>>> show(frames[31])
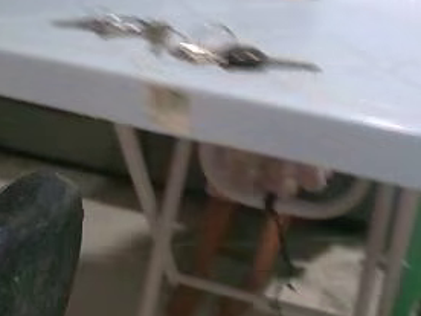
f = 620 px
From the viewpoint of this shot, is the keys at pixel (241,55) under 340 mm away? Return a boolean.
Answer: False
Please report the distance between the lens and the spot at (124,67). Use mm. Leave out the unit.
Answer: 462
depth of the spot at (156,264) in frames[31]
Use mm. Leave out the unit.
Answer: 986
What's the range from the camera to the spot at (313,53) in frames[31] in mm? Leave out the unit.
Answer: 530
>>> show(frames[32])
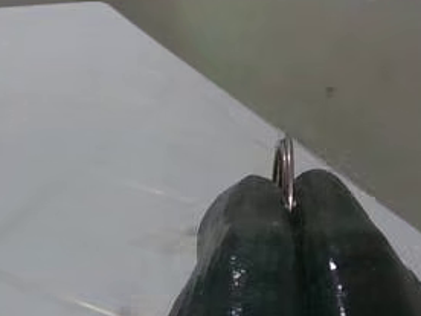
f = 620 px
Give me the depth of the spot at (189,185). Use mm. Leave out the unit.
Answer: 394
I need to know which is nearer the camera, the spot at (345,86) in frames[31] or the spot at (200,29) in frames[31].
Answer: spot at (345,86) in frames[31]
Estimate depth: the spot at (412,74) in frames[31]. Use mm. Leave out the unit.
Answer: 499
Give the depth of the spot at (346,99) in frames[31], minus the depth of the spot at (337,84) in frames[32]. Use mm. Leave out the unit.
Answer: -356
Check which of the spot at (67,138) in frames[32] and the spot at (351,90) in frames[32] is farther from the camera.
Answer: spot at (351,90) in frames[32]
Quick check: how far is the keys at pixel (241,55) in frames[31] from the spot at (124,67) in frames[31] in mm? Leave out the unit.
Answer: 93
